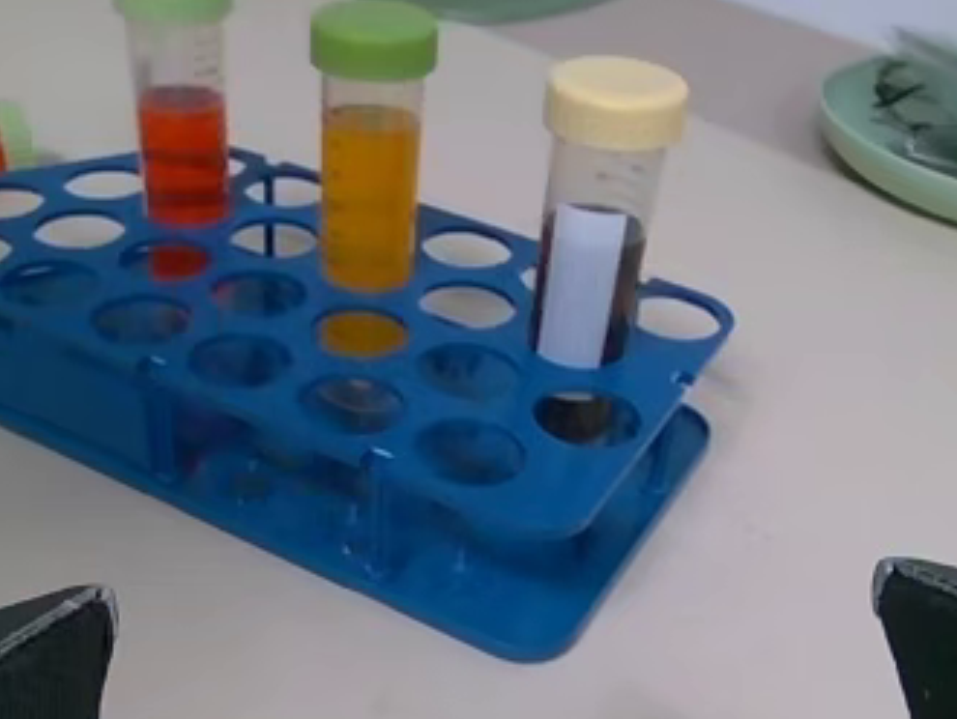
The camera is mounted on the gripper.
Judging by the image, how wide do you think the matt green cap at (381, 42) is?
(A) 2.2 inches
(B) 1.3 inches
(B) 1.3 inches
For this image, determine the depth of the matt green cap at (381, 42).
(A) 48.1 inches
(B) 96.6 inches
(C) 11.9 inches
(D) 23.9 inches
(C) 11.9 inches
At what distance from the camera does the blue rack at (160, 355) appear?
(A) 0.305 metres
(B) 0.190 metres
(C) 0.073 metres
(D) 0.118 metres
(A) 0.305 metres
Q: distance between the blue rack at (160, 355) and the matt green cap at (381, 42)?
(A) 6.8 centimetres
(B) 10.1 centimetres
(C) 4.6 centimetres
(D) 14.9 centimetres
(B) 10.1 centimetres
